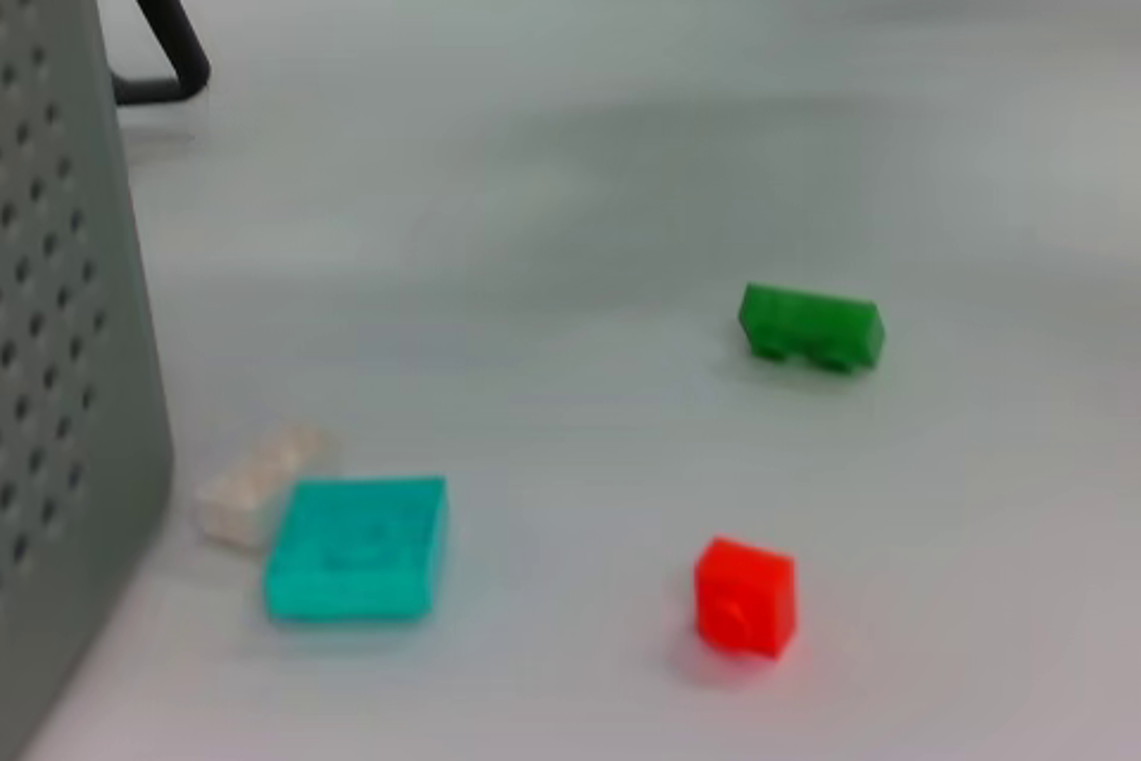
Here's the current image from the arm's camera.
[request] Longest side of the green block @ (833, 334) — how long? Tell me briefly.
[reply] Tip to tip, the green block @ (833, 334) measures about 33 mm.
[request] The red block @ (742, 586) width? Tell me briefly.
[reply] In reality, the red block @ (742, 586) is 18 mm wide.
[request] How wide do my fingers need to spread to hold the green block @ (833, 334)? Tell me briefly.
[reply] The green block @ (833, 334) measures 16 mm across.
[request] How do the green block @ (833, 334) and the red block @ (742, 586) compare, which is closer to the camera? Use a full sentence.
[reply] Of the green block @ (833, 334) and the red block @ (742, 586), nearest the camera position is the red block.
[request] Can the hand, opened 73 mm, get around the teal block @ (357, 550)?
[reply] yes
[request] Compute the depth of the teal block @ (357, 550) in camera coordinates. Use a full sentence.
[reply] Looking through the camera, the teal block @ (357, 550) is about 283 mm away.
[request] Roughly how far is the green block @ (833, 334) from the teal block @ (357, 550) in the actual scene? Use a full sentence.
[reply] Measured in 3D, the distance from the green block @ (833, 334) to the teal block @ (357, 550) is 127 mm.
